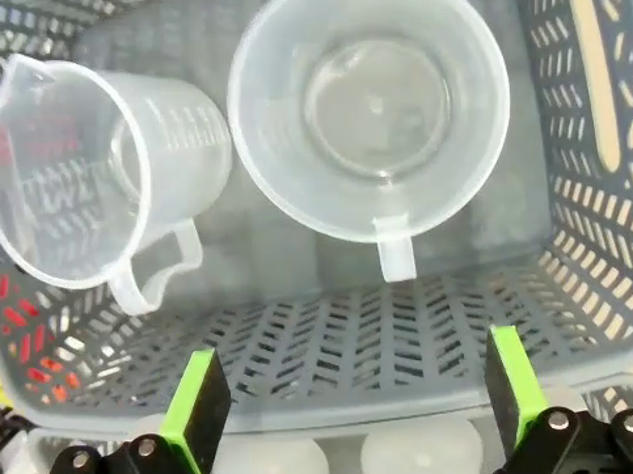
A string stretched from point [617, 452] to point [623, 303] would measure 118 mm.
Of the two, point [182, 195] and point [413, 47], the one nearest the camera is point [182, 195].
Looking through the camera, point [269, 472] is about 280 mm away.
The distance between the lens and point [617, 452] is 81 mm.
